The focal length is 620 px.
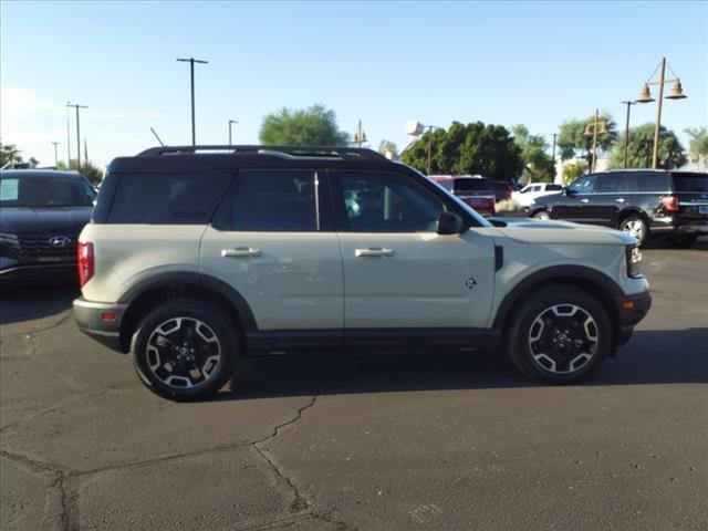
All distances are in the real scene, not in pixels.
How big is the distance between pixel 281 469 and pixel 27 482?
1.43m

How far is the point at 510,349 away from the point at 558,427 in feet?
2.77

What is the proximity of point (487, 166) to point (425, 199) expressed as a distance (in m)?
51.8

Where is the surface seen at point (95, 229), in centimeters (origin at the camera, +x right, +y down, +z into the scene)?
(-189, -26, 457)

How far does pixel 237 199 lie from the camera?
4668mm

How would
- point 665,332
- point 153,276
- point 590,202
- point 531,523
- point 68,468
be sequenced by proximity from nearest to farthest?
point 531,523 < point 68,468 < point 153,276 < point 665,332 < point 590,202

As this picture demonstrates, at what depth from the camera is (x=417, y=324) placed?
4711 millimetres

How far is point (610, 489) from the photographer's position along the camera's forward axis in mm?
3285

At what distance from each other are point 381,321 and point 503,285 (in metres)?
0.96

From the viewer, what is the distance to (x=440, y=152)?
55.9m

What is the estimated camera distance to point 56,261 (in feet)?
26.9

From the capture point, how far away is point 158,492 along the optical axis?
3.36 metres

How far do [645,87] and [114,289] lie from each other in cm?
2271

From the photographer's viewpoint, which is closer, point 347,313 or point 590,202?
point 347,313

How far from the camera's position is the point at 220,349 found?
462cm

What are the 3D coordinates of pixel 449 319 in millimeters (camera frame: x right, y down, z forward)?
(724, 406, 4727)

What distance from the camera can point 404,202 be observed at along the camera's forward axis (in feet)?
15.6

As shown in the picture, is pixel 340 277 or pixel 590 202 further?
pixel 590 202

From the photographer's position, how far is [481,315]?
4.74 meters

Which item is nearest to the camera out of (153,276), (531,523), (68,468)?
(531,523)

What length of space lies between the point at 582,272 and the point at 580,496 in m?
1.99

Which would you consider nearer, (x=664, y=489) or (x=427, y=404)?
(x=664, y=489)

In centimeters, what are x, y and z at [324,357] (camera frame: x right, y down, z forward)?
(-27, 86, 583)
